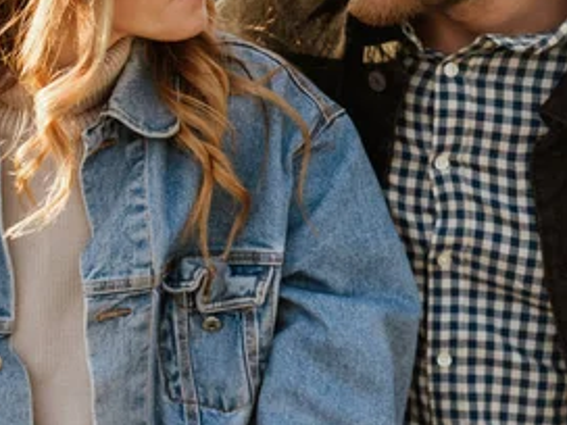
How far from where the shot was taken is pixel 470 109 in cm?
220

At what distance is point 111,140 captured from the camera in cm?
203

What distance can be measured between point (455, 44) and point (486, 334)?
0.45 meters

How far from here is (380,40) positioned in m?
2.29

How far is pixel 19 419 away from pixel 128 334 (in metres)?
0.18

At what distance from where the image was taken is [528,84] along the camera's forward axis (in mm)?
2214

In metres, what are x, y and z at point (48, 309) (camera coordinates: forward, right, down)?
(1.99, -0.31, 0.13)

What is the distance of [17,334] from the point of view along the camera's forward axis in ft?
6.52

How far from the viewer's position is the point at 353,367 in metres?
1.95

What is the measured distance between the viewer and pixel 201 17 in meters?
2.01

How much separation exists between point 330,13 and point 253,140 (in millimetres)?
424

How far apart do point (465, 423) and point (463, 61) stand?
0.52 metres

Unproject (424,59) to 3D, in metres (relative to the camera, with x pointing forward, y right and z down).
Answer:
(2.27, 0.21, -0.23)

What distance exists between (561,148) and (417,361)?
1.17 ft

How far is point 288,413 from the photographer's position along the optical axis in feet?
6.38

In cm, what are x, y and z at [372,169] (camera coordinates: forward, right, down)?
(210, 12, -6)

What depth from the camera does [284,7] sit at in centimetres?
241

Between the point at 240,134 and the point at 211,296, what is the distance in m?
0.23
